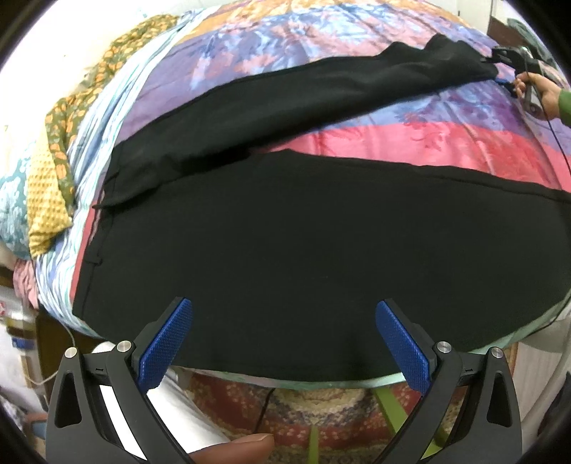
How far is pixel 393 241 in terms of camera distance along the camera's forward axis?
0.163 meters

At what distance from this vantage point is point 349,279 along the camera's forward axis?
16.3 cm

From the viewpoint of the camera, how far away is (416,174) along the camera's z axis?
177 millimetres

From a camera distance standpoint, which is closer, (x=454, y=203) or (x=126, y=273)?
(x=454, y=203)

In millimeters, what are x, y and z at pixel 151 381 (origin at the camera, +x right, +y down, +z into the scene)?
(-48, 53, 56)

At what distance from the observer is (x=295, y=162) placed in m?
0.212

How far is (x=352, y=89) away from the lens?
221mm

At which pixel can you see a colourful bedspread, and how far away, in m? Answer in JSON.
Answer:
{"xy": [428, 139], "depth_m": 0.194}

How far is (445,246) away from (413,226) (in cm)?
3.5

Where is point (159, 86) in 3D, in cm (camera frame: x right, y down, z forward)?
(-30.3, -36.7, 38.5)

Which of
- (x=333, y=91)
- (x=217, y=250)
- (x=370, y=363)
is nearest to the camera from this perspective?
(x=370, y=363)

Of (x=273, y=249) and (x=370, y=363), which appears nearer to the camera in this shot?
(x=370, y=363)

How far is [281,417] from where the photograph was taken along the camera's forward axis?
1.671 ft

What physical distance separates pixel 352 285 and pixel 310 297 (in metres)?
0.034

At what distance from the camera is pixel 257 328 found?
0.169m

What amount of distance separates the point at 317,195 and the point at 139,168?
0.856 feet

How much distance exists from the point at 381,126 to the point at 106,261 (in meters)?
0.399

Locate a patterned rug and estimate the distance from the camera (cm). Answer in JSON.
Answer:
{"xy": [286, 403], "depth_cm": 52.4}

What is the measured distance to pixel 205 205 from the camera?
22.2 centimetres
